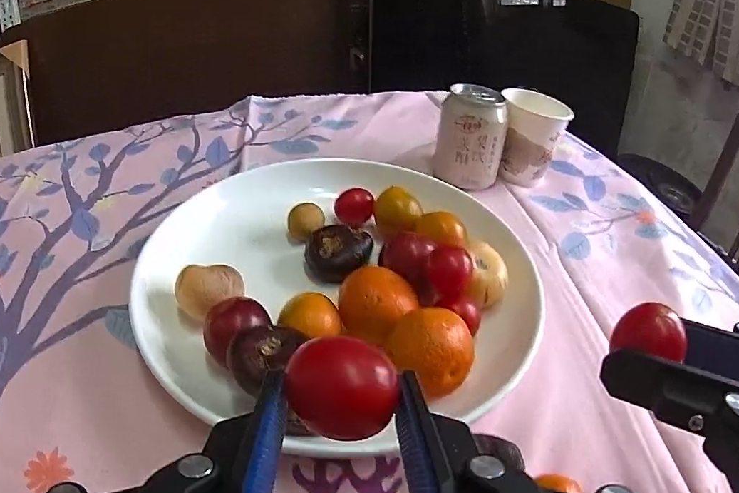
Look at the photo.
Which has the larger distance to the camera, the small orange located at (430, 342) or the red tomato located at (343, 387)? small orange
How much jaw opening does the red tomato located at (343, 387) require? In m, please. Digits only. 0.031
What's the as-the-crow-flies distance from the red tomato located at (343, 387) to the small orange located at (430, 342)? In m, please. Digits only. 0.099
